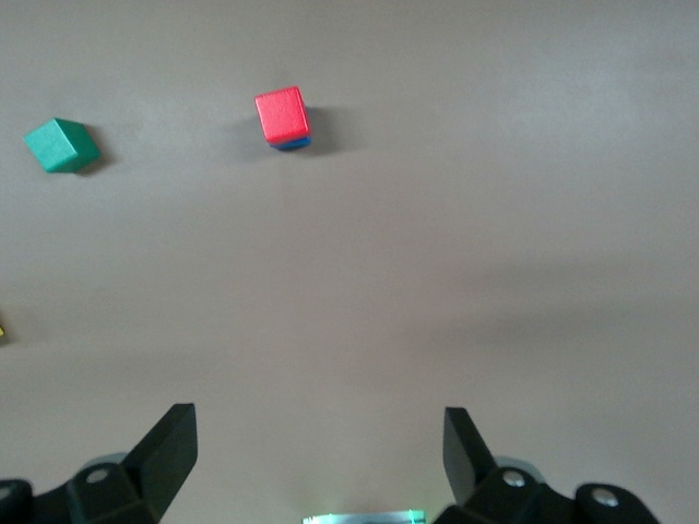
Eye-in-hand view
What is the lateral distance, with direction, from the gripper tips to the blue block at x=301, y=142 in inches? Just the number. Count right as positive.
-1.9
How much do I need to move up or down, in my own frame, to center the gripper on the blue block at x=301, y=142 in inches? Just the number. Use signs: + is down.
-6.6
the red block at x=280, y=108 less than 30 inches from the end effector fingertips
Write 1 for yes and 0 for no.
1
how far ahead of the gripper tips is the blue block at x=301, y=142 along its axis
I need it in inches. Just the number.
15.0
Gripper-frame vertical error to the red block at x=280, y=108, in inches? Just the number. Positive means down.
-7.6
